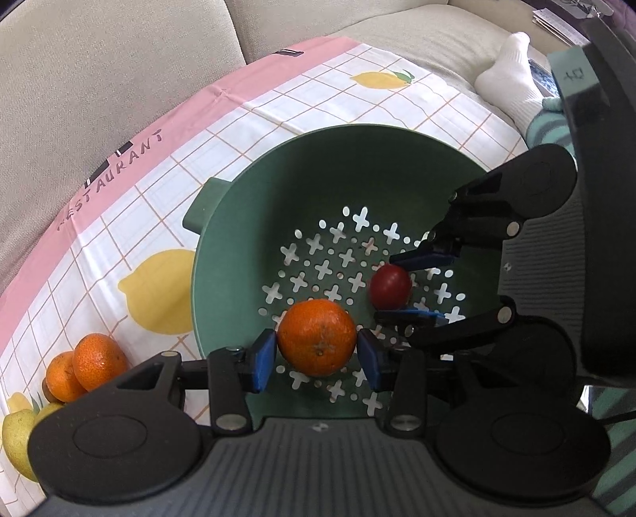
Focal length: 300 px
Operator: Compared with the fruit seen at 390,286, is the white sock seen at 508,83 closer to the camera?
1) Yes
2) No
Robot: 2
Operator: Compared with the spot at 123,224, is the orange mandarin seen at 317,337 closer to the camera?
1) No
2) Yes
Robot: 2
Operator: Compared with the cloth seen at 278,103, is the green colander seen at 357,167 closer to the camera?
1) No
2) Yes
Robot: 2
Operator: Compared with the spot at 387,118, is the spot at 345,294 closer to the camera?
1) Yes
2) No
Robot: 1
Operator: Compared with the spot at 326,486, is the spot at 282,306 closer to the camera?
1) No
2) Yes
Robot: 1
